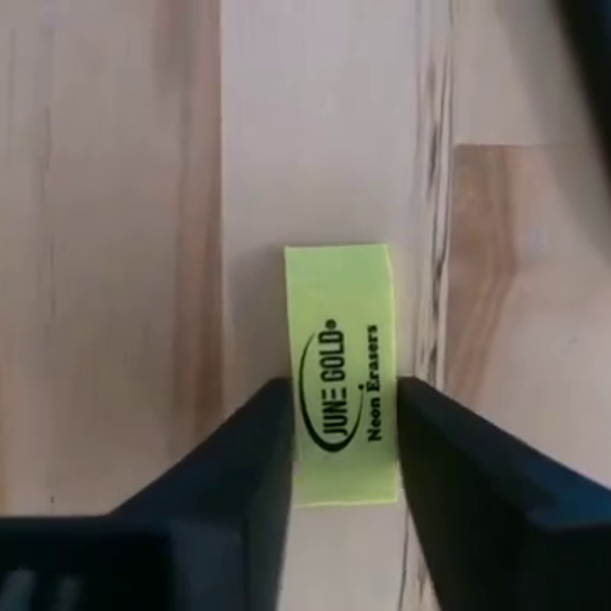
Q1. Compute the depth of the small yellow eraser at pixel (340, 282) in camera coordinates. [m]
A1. 0.090 m

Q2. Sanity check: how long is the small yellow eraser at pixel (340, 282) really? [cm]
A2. 4.3 cm

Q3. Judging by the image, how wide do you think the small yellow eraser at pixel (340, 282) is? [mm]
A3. 17 mm

